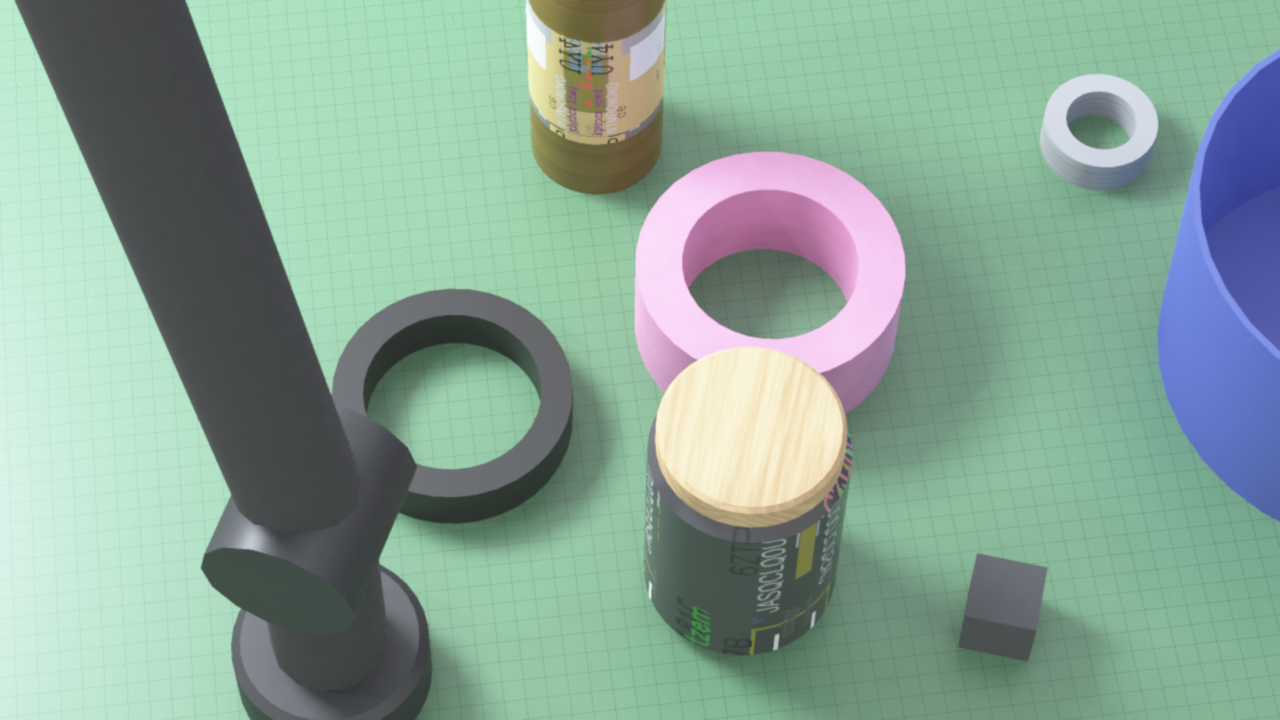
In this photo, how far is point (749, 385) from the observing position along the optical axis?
1.254m

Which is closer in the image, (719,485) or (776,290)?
(719,485)

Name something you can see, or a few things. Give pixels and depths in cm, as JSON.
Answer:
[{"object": "cube", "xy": [1003, 607], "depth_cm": 131.4}, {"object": "jar", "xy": [745, 500], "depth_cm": 122.8}]

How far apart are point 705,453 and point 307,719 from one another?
19.5 cm

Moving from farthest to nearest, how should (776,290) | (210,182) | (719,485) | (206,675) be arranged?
1. (776,290)
2. (206,675)
3. (719,485)
4. (210,182)

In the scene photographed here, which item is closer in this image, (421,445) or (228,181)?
(228,181)

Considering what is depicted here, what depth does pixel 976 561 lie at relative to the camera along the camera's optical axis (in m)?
1.325

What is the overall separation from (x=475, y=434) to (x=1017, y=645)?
0.819ft

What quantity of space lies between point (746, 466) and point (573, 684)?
5.79 inches

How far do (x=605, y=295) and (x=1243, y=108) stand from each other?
0.288m

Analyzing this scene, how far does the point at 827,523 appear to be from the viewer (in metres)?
1.257

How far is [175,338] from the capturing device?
1.070 m

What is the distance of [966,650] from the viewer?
1.337 meters

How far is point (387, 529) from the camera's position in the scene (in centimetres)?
120.2

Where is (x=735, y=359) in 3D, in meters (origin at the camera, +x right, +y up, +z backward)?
(0.037, 0.000, -1.260)

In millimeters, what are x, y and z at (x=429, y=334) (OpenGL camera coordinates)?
(-92, 11, -1399)

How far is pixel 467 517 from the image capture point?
136.0cm

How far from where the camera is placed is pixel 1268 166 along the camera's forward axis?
1431 millimetres
